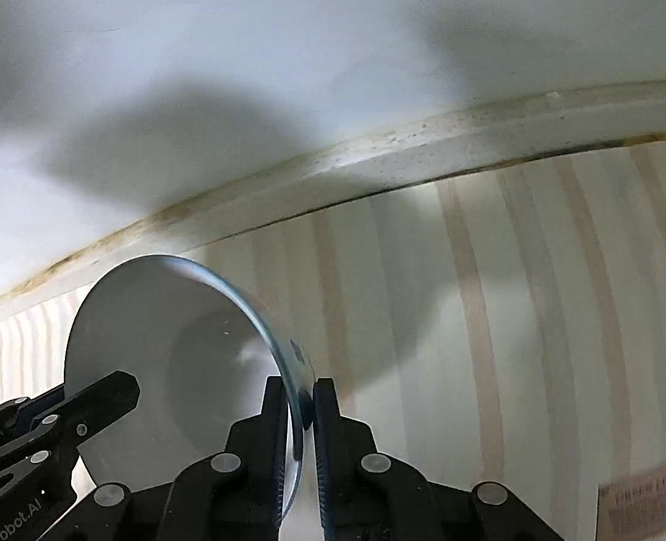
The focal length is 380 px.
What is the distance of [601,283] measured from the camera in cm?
16.7

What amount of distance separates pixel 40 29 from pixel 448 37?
0.493 ft

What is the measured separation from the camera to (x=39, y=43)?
0.274 ft

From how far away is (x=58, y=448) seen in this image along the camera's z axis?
9.8cm

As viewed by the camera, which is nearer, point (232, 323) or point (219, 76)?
point (219, 76)

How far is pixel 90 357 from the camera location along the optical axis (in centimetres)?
14.1

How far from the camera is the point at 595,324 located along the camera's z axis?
0.164m

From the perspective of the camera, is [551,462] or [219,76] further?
[551,462]

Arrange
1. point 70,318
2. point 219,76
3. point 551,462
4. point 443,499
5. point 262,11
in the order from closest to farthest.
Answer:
point 443,499 → point 262,11 → point 219,76 → point 551,462 → point 70,318

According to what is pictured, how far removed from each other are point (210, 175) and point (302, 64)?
92 millimetres

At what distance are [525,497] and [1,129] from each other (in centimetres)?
31.5

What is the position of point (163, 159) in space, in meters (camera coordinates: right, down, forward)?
(-0.087, -0.059, 0.176)

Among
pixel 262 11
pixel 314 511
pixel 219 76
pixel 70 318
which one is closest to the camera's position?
pixel 262 11

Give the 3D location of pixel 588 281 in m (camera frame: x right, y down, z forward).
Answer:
(0.138, 0.004, 0.170)

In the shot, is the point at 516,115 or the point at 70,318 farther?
the point at 70,318

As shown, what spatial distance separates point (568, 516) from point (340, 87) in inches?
9.58

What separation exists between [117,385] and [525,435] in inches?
7.85

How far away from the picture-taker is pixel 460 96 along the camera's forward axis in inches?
6.39

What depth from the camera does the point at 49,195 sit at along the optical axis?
0.175m

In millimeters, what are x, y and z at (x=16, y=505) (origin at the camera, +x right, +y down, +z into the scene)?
(-90, 67, 63)

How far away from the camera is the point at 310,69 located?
0.449ft

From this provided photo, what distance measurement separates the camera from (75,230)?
22.4 centimetres

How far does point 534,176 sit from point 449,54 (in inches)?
3.70
